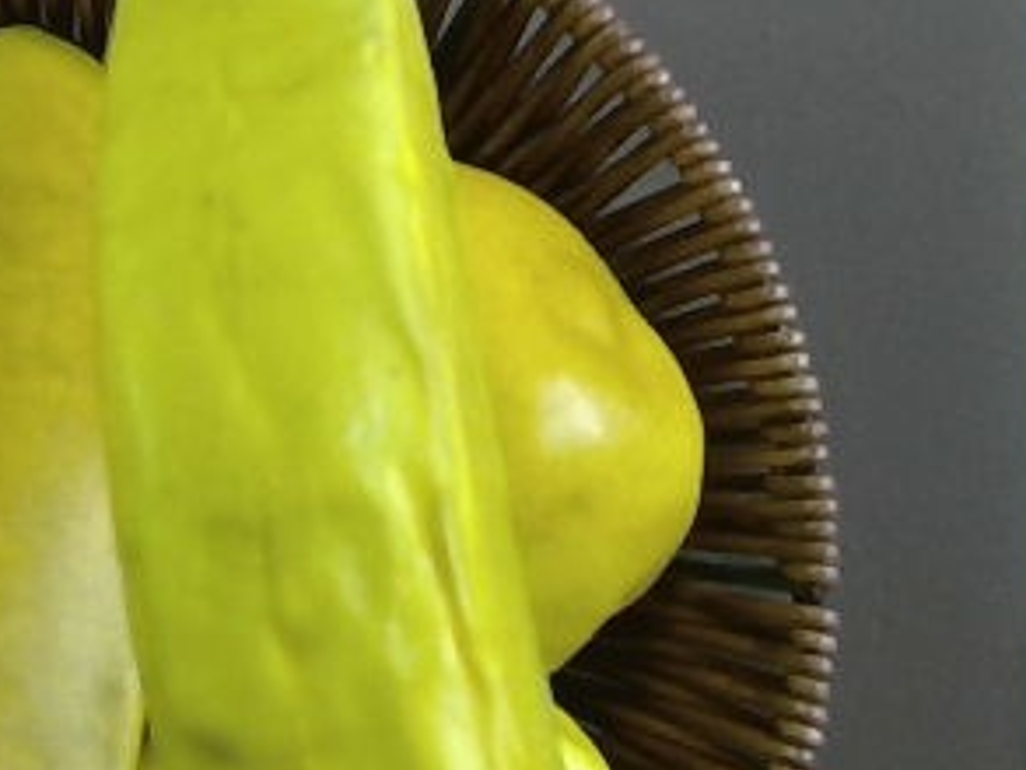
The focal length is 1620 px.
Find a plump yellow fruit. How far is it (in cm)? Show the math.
Location: (309, 495)
Edge pixels: (116, 483), (487, 409)
Size in pixels = √((487 − 116)² + (483 − 409)²) = 378 px
True size ≈ 3.0 cm
Distance from the camera = focal length × true size ÷ size in pixels = 1620 × 3.0 ÷ 378 = 12.9 cm
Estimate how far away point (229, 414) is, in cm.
12.4
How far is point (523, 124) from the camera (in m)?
0.258
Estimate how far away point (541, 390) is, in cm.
20.8
